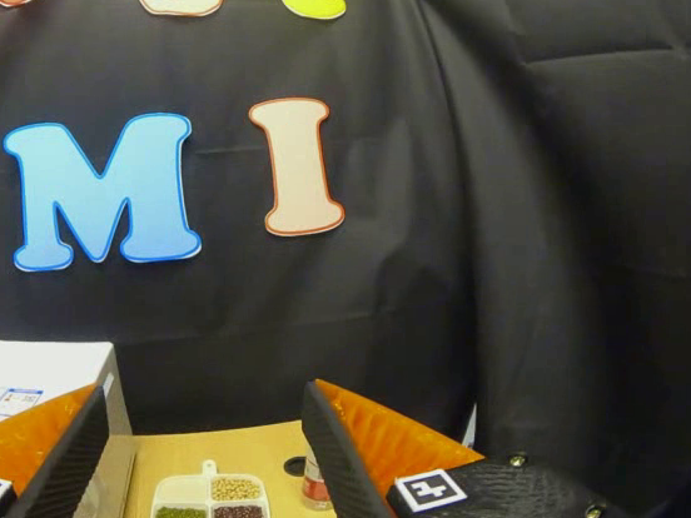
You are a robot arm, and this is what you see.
[request] Give the depth of the surface at (276,165) relative to the camera. (in millimetres) No need to be exact. Leave out the unit.
[reply] 673
[request] The surface at (477,285) vs the surface at (61,202): how much deeper into the scene is the first? (in millimetres) No need to be exact. Leave out the unit.
[reply] 139
[request] Quick one: depth of the surface at (462,479)? (in millimetres) No need to be exact. Leave out the unit.
[reply] 84
[request] Verify: the surface at (273,14) has smaller depth from the camera than the surface at (142,492).
[reply] no
[request] Estimate the camera's range to the surface at (234,462). (in millimetres) No need to be exact. Leave out the unit.
[reply] 534
